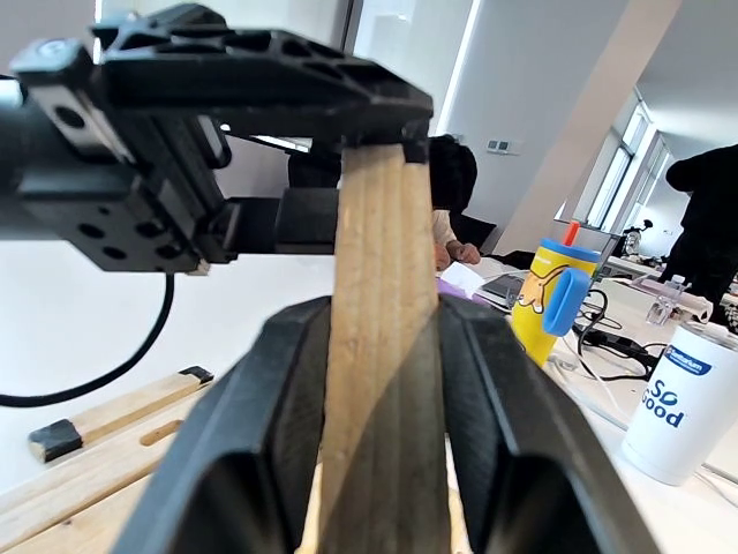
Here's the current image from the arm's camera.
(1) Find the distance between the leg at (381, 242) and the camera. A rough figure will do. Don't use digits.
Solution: Ten centimetres
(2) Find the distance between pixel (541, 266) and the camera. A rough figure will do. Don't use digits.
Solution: Fifty-two centimetres
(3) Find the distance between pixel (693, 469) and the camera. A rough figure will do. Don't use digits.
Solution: Thirty-eight centimetres
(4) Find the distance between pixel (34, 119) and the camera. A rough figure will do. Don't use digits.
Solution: Nine centimetres
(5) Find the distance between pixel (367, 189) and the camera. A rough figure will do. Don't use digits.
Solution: Eleven centimetres
